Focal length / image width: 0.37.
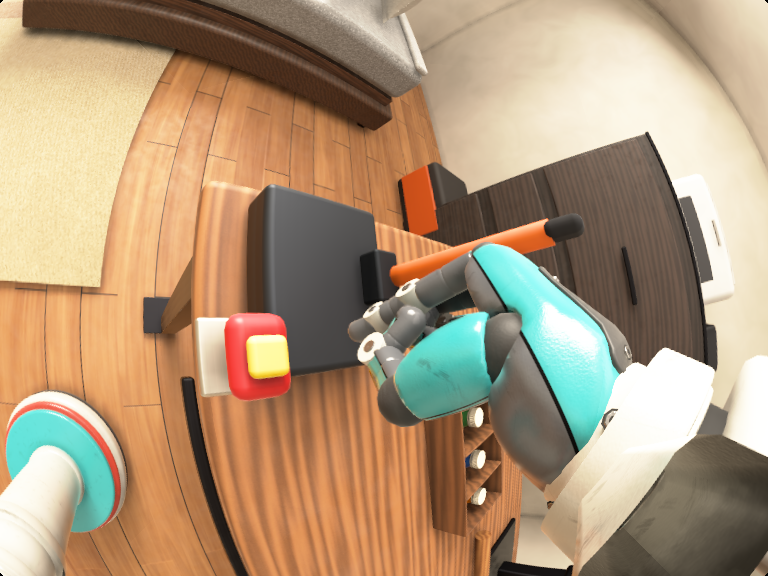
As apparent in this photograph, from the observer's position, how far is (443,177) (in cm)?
159.1

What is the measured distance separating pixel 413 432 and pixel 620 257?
1.12 m

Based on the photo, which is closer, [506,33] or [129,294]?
[129,294]

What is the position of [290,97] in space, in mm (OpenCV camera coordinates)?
(-498, -1014, 1245)

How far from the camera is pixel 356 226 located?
0.28 meters

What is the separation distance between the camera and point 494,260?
74 mm

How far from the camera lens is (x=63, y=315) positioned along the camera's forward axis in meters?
0.45

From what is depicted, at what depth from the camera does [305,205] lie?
238 millimetres

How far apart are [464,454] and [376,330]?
0.32m

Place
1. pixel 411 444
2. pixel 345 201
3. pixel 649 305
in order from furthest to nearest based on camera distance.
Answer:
pixel 345 201 > pixel 649 305 > pixel 411 444

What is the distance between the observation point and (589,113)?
1492 millimetres

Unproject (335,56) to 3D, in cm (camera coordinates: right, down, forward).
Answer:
(-23.7, -112.9, 107.4)

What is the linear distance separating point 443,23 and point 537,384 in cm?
365.9

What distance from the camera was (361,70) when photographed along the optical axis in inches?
46.71

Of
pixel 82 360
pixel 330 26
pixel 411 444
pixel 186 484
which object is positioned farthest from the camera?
pixel 330 26

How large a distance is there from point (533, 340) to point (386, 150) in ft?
6.49

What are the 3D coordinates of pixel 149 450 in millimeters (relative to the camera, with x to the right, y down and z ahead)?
(-708, 491, 565)

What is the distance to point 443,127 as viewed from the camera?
2.41m

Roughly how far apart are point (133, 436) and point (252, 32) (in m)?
1.61

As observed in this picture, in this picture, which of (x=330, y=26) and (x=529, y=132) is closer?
(x=330, y=26)

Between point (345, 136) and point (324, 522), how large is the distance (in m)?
1.72

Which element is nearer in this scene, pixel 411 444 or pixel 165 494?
pixel 411 444

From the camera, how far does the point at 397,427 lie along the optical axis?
1.101 ft
